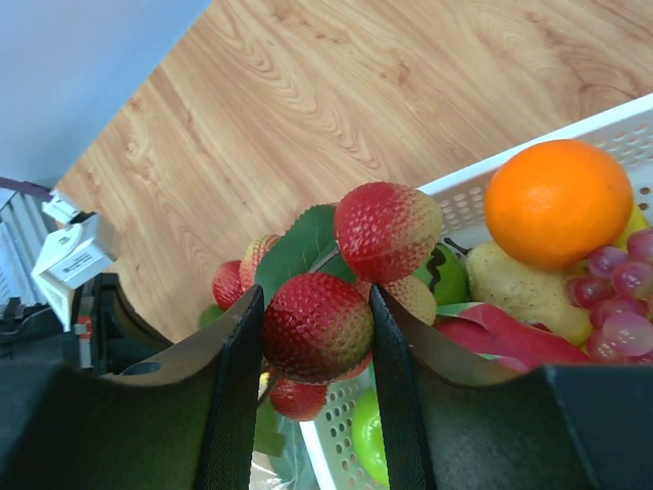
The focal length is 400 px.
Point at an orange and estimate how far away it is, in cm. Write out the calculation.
Pixel: (558, 201)
Edge pixels: (527, 149), (588, 254)
Size in the image = sqrt((588 - 527)^2 + (254 - 149)^2) = 121 px
True size ≈ 6.6 cm
Distance from the camera = focal length * true size / size in the image = 400 * 6.6 / 121 = 21.8 cm
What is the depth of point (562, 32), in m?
0.34
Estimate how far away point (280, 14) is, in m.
0.47
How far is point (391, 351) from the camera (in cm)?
8.5
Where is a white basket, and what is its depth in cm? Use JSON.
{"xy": [622, 130], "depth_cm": 24.5}
